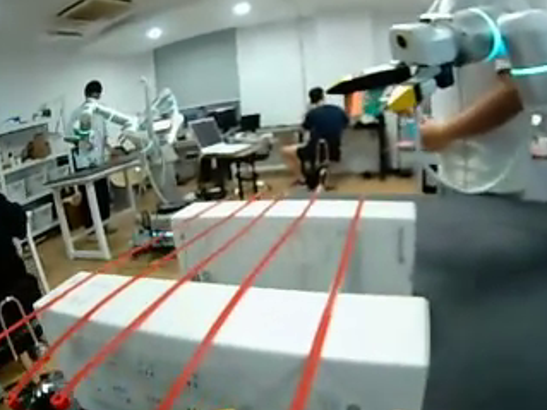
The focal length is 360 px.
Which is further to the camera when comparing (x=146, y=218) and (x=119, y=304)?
(x=146, y=218)

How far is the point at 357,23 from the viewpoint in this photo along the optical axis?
4618 millimetres

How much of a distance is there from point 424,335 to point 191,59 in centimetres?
605.9

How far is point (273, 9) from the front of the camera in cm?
460.4

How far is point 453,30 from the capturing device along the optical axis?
0.488 m

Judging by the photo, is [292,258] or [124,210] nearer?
[292,258]

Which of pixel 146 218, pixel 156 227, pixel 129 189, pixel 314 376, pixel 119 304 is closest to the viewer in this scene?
pixel 314 376

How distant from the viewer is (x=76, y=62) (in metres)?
4.638

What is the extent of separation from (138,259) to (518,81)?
286.7cm

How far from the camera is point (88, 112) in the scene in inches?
98.06

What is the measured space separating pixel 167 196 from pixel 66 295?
2.838 m

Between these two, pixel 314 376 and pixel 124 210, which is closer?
pixel 314 376

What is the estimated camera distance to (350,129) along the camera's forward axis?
4.650 metres

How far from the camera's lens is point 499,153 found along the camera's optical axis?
78.1 centimetres

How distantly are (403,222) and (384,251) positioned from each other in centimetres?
3.7

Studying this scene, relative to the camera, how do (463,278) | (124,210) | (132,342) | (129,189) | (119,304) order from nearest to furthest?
(132,342), (119,304), (463,278), (129,189), (124,210)

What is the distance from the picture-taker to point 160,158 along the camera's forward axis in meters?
2.965

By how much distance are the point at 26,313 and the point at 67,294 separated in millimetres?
1190

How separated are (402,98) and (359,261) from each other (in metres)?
0.228

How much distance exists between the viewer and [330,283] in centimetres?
38.1

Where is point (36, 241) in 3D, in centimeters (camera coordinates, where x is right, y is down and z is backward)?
(-304.5, 32.9, -393.0)

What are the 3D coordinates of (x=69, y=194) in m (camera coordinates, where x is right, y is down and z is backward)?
(-2.630, -0.220, -4.165)

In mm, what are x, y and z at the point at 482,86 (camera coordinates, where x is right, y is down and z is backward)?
(508, -318, -772)
